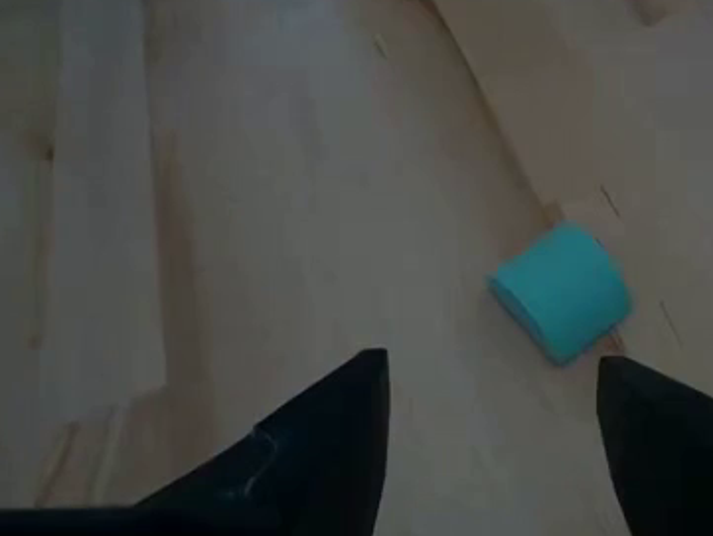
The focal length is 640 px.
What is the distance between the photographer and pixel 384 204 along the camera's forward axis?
23.8cm

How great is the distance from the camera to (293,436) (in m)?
0.075

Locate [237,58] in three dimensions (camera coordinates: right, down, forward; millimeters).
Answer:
(-55, -99, 312)

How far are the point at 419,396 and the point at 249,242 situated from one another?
0.093m

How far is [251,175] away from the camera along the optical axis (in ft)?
0.873

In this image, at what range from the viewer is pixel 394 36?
288 mm

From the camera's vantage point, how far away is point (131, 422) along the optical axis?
220 millimetres

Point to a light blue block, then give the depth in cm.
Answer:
[563, 293], 17.9 cm

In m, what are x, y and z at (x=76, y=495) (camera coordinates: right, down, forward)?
(-0.086, 0.071, 0.212)

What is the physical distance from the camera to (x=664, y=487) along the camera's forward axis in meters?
0.077

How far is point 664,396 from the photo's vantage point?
0.081 m

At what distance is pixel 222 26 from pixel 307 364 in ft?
0.651

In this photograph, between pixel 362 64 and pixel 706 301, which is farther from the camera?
pixel 362 64

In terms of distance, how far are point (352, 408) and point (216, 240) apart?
0.180 m

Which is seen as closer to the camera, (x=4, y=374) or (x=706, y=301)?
(x=706, y=301)

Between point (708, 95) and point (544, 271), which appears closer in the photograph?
point (544, 271)

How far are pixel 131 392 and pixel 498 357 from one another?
124 mm

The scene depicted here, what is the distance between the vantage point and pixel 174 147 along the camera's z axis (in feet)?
0.950
